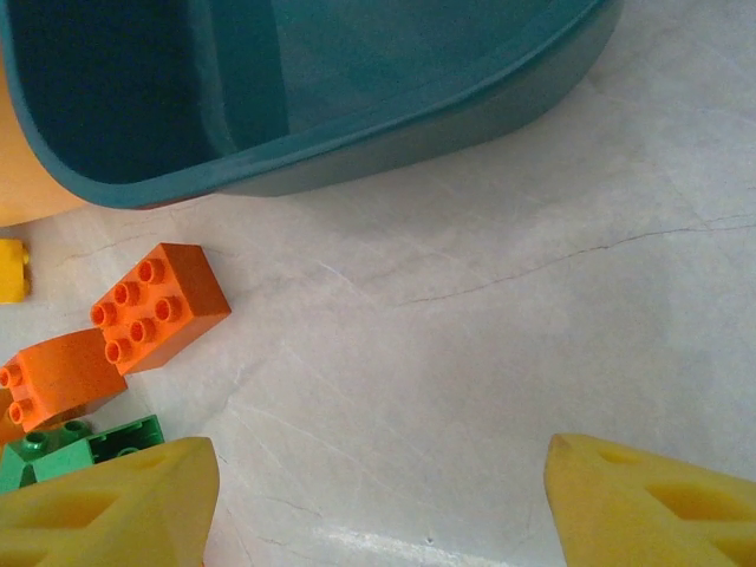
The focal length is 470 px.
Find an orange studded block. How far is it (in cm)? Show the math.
Pixel: (169, 300)
Opposite edges: (105, 347), (210, 267)
Apparent size = sqrt((210 - 105)^2 + (347 - 267)^2) = 132 px
Actual size: about 4.9 cm
Distance from the camera = focal length * actual size / apparent size = 470 * 4.9 / 132 = 17.4 cm
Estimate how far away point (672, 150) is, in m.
0.116
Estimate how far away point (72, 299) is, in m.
0.223
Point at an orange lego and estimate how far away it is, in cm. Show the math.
Pixel: (59, 378)
Opposite edges: (46, 342), (74, 417)
Apparent size = sqrt((74 - 46)^2 + (417 - 342)^2) = 80 px
Actual size: about 3.5 cm
Distance from the camera = focal length * actual size / apparent size = 470 * 3.5 / 80 = 20.6 cm
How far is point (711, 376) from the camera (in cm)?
11.4
